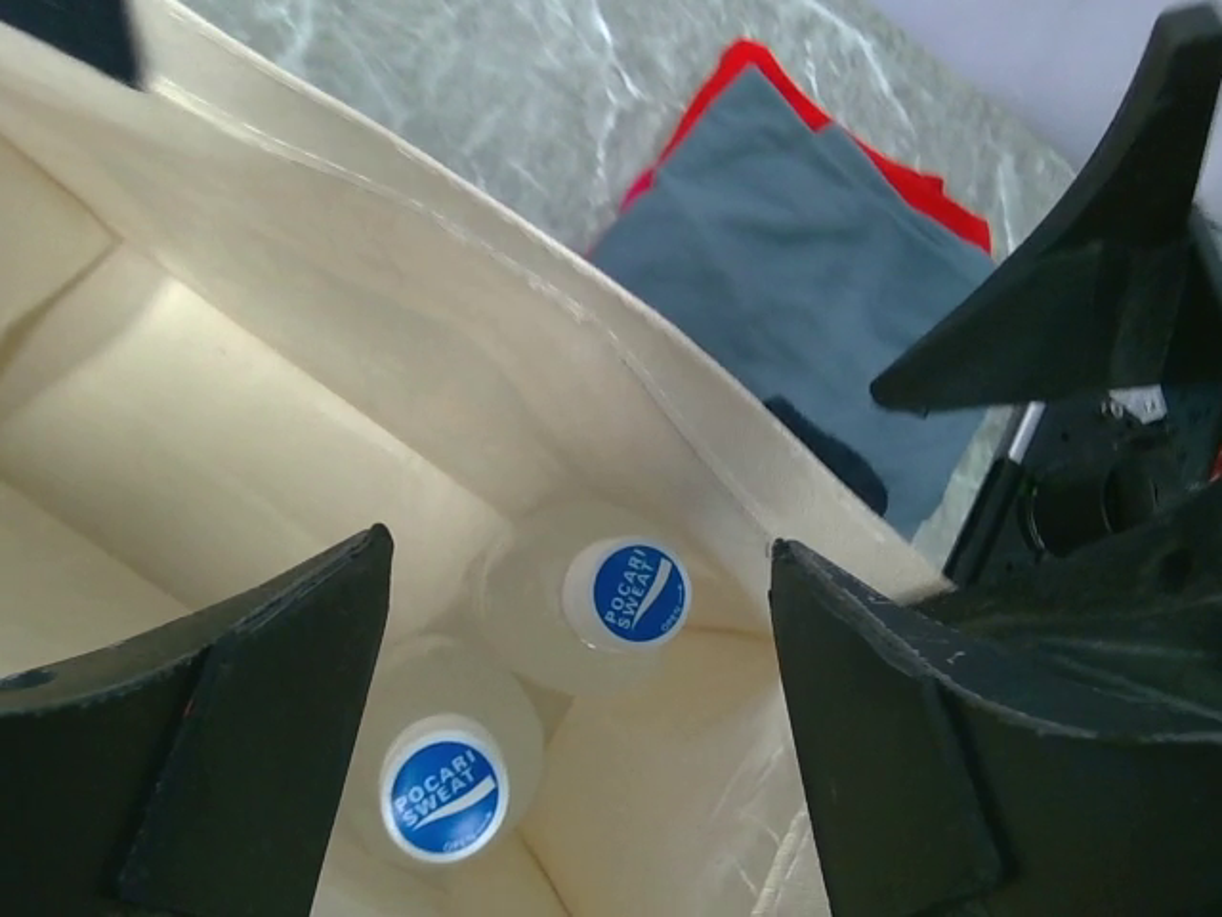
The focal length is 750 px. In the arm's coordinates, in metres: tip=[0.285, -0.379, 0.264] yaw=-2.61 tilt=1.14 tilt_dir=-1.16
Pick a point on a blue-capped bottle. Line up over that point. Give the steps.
Blue-capped bottle: at (579, 600)
Where the gripper would land: (515, 585)
Gap right in the image ≈ 0.010 m
Gap up in the image ≈ -0.006 m
Image right, in the arm's axes = (cos(yaw), sin(yaw)) = (cos(-2.61), sin(-2.61)) = (-0.862, -0.507)
Image up, in the arm's axes = (-sin(yaw), cos(yaw)) = (0.507, -0.862)
Move = gap right × image right + gap up × image up = 0.010 × (-0.862, -0.507) + (-0.006) × (0.507, -0.862) = (-0.012, 0.000) m
Target = tip + move = (0.285, -0.379) + (-0.012, 0.000) = (0.273, -0.379) m
Length of the move = √((-0.012)² + 0.000²) = 0.012 m
Lined up before the move (within 0.02 m)? 0.012 < 0.02, so yes
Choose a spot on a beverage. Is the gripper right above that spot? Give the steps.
Beverage: at (447, 759)
Where the gripper would land: (515, 585)
Gap right in the image ≈ -0.021 m
Gap up in the image ≈ -0.045 m
Image right, in the arm's axes = (cos(yaw), sin(yaw)) = (cos(-2.61), sin(-2.61)) = (-0.862, -0.507)
Image up, in the arm's axes = (-sin(yaw), cos(yaw)) = (0.507, -0.862)
Move = gap right × image right + gap up × image up = -0.021 × (-0.862, -0.507) + (-0.045) × (0.507, -0.862) = (-0.005, 0.049) m
Target = tip + move = (0.285, -0.379) + (-0.005, 0.049) = (0.280, -0.330) m
Length of the move = √((-0.005)² + 0.049²) = 0.049 m
Lined up (within 0.02 m)? 0.049 ≥ 0.02, so no
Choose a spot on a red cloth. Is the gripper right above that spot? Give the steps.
Red cloth: at (919, 190)
Where the gripper would land: (515, 585)
Gap right in the image ≈ 0.253 m
Gap up in the image ≈ 0.258 m
Image right, in the arm's axes = (cos(yaw), sin(yaw)) = (cos(-2.61), sin(-2.61)) = (-0.862, -0.507)
Image up, in the arm's axes = (-sin(yaw), cos(yaw)) = (0.507, -0.862)
Move = gap right × image right + gap up × image up = 0.253 × (-0.862, -0.507) + 0.258 × (0.507, -0.862) = (-0.087, -0.351) m
Target = tip + move = (0.285, -0.379) + (-0.087, -0.351) = (0.198, -0.730) m
Length of the move = √((-0.087)² + (-0.351)²) = 0.362 m
Lined up (within 0.02 m)? 0.362 ≥ 0.02, so no
